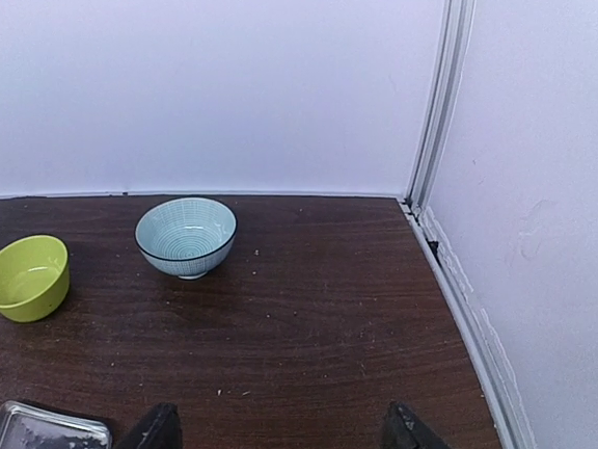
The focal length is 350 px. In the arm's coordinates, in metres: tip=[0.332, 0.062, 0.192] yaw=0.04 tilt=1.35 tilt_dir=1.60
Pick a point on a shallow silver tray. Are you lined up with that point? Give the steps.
Shallow silver tray: pixel (39, 442)
Where the gripper would land, going straight down: below the picture
Error right in the picture ≈ -0.199 m
Error up in the picture ≈ 0.027 m
Picture right, in the arm's axes = (cos(yaw), sin(yaw)) = (cos(0.04), sin(0.04)) = (0.999, 0.040)
Picture up, in the arm's axes = (-sin(yaw), cos(yaw)) = (-0.040, 0.999)
Move = error right × picture right + error up × picture up = -0.199 × (0.999, 0.040) + 0.027 × (-0.040, 0.999) = (-0.200, 0.019) m
Target = tip + move = (0.332, 0.062) + (-0.200, 0.019) = (0.132, 0.081) m
Distance to move = √((-0.200)² + 0.019²) = 0.201 m
Lined up (within 0.02 m)? 0.201 ≥ 0.02, so no
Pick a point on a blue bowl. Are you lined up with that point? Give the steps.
Blue bowl: pixel (187, 235)
Where the gripper would land, going straight down: below the picture
Error right in the picture ≈ -0.102 m
Error up in the picture ≈ 0.287 m
Picture right, in the arm's axes = (cos(yaw), sin(yaw)) = (cos(0.04), sin(0.04)) = (0.999, 0.040)
Picture up, in the arm's axes = (-sin(yaw), cos(yaw)) = (-0.040, 0.999)
Move = error right × picture right + error up × picture up = -0.102 × (0.999, 0.040) + 0.287 × (-0.040, 0.999) = (-0.113, 0.283) m
Target = tip + move = (0.332, 0.062) + (-0.113, 0.283) = (0.219, 0.345) m
Distance to move = √((-0.113)² + 0.283²) = 0.305 m
Lined up (within 0.02 m)? 0.305 ≥ 0.02, so no
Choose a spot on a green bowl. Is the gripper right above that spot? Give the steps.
Green bowl: pixel (27, 275)
Where the gripper would land, going straight down: below the picture
Error right in the picture ≈ -0.298 m
Error up in the picture ≈ 0.211 m
Picture right, in the arm's axes = (cos(yaw), sin(yaw)) = (cos(0.04), sin(0.04)) = (0.999, 0.040)
Picture up, in the arm's axes = (-sin(yaw), cos(yaw)) = (-0.040, 0.999)
Move = error right × picture right + error up × picture up = -0.298 × (0.999, 0.040) + 0.211 × (-0.040, 0.999) = (-0.306, 0.199) m
Target = tip + move = (0.332, 0.062) + (-0.306, 0.199) = (0.026, 0.261) m
Distance to move = √((-0.306)² + 0.199²) = 0.365 m
Lined up (within 0.02 m)? 0.365 ≥ 0.02, so no
